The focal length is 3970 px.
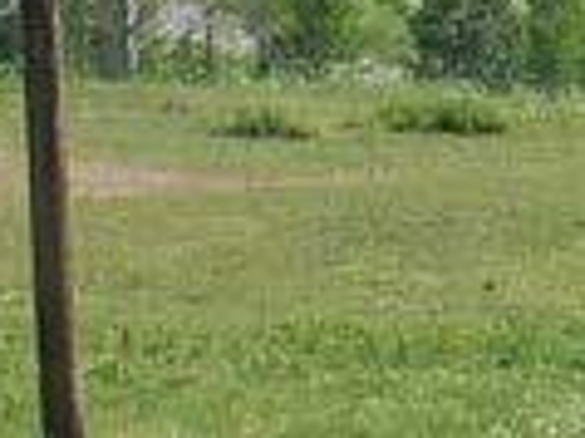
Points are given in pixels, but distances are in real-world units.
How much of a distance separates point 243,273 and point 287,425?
33.9 feet

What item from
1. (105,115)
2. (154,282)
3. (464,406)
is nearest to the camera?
(464,406)

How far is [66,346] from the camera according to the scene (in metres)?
29.8

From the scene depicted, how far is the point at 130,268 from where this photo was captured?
43562 millimetres

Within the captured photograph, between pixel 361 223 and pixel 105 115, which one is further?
pixel 105 115

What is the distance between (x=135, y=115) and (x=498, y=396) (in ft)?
96.0

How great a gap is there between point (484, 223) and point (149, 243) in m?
4.29

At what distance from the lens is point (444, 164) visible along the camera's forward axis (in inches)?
2200

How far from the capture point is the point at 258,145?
193 ft

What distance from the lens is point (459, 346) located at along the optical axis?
3763cm

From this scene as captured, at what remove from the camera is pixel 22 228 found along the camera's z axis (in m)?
46.9

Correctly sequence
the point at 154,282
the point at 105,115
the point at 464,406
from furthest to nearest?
the point at 105,115
the point at 154,282
the point at 464,406

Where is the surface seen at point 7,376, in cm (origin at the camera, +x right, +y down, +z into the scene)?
(-245, 137, 3534)

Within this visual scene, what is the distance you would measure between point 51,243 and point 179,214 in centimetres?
1941

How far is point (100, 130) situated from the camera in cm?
6050

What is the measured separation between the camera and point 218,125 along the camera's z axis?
61.9m

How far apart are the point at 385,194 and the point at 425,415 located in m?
17.5

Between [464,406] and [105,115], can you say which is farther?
[105,115]

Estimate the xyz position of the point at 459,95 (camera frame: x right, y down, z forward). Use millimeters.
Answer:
(2749, -2032, 66015)

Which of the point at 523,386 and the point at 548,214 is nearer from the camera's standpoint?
the point at 523,386

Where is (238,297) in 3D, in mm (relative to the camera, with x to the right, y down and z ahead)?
(-539, 803, 41058)

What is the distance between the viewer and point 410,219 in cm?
4813

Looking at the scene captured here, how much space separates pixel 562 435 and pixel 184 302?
901cm
